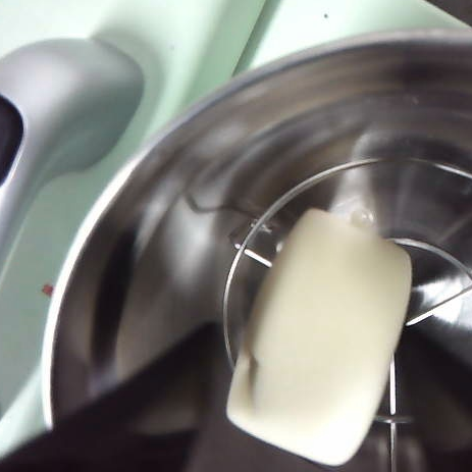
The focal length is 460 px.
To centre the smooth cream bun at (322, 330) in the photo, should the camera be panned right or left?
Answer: right
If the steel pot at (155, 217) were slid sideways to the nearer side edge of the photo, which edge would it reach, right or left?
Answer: left
